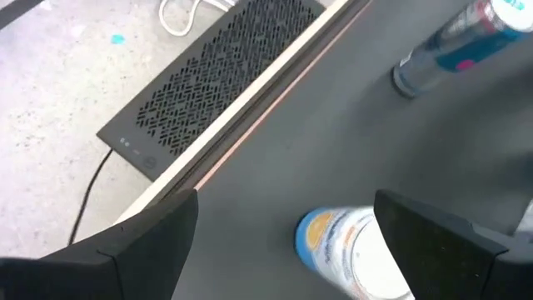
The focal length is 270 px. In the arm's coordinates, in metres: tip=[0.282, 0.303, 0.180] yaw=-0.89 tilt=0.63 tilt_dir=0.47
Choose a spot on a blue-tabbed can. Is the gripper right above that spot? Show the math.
Blue-tabbed can: pixel (493, 22)
Where the gripper would land: (252, 215)
Offset right in the image ≈ 0.191 m
Offset up in the image ≈ 0.154 m
Image right, in the arm's axes = (cos(yaw), sin(yaw)) = (cos(-0.89), sin(-0.89)) = (0.629, -0.777)
Image up, in the arm's axes = (-sin(yaw), cos(yaw)) = (0.777, 0.629)
Move = offset right * image right + offset up * image up = 0.191 * (0.629, -0.777) + 0.154 * (0.777, 0.629) = (0.240, -0.052) m
Target = tip + move = (0.282, 0.303) + (0.240, -0.052) = (0.522, 0.251) m
Length of the move = sqrt(0.240^2 + (-0.052)^2) = 0.246 m
Lined up (within 0.02 m)? 0.246 >= 0.02, so no
